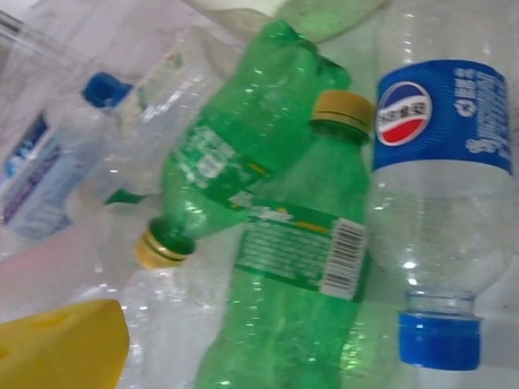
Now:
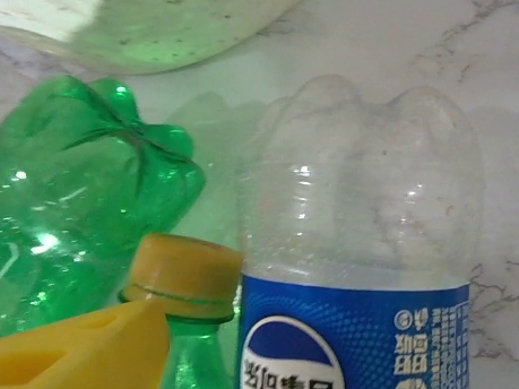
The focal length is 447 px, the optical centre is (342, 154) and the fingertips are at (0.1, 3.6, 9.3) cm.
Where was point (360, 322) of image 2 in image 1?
[437, 74]
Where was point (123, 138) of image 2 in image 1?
[309, 50]
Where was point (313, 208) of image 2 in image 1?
[415, 31]
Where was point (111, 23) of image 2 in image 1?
out of view
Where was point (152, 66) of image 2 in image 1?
[315, 35]
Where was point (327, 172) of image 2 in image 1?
[421, 15]
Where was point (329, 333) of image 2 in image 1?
[422, 81]
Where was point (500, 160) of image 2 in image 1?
out of view
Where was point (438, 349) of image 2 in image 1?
[482, 91]
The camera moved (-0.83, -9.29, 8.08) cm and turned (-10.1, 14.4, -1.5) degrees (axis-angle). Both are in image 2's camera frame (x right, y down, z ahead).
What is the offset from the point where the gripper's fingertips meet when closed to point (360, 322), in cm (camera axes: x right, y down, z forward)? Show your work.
In image 1: (437, 74)
Lens distortion: small
Without the rotation = (437, 74) rotated by (10.1, -14.4, 1.5) degrees = (328, -7)
Shift in y = -7 - 322 = -329 px
Pixels from centre = -7 - 154 = -161 px
Depth = (focal length · move down - pixels from centre · move ahead) / shift = (447 · (-9.29) - (-161) · 8.08) / (-329) = (-4152.63 - (-1300.88)) / (-329) = -2851.75 / (-329) = 8.7 cm
Right of the camera = (x - centre x) · depth / focal length = (360 - 342) · 8.7 / 447 = 0.4 cm
Down from the camera = (y - centre y) · depth / focal length = (322 - 154) · 8.7 / 447 = 3.3 cm
From the fingertips = (right, down, depth) - fingertips = (0.4, 3.3, 8.7) - (0.1, 3.6, 9.3) = (0.3, -0.3, -0.6) cm
If I closed now, would that point be between the fingertips? yes
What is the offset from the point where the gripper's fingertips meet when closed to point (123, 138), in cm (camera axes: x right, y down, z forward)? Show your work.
In image 1: (309, 50)
Lens distortion: small
Without the rotation = (309, 50) rotated by (10.1, -14.4, 1.5) degrees = (189, -49)
Shift in y = -49 - 138 = -187 px
Pixels from centre = -49 - 154 = -203 px
Depth = (focal length · move down - pixels from centre · move ahead) / shift = (447 · (-9.29) - (-203) · 8.08) / (-187) = (-4152.63 - (-1640.24)) / (-187) = -2512.39 / (-187) = 13.4 cm
Right of the camera = (x - centre x) · depth / focal length = (123 - 342) · 13.4 / 447 = -6.6 cm
Down from the camera = (y - centre y) · depth / focal length = (138 - 154) · 13.4 / 447 = -0.5 cm
From the fingertips = (right, down, depth) - fingertips = (-6.6, -0.5, 13.4) - (0.1, 3.6, 9.3) = (-6.7, -4.1, 4.1) cm
If I closed now, would that point be between the fingertips? no
